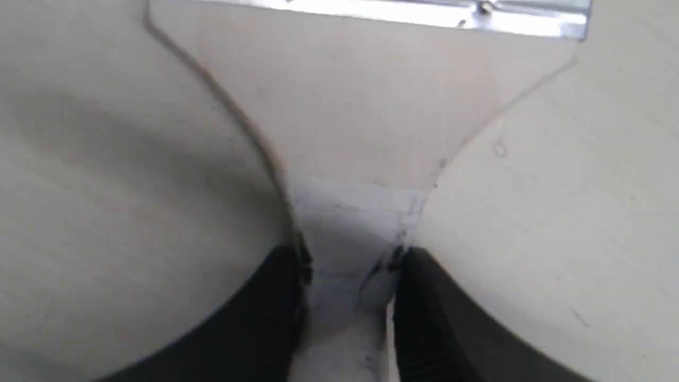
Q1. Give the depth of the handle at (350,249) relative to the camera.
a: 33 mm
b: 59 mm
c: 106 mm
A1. c

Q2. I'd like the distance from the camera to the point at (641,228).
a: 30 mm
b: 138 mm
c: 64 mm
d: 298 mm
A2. b

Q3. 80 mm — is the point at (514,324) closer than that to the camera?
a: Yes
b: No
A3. b

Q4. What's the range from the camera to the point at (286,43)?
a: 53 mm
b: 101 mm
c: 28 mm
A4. b

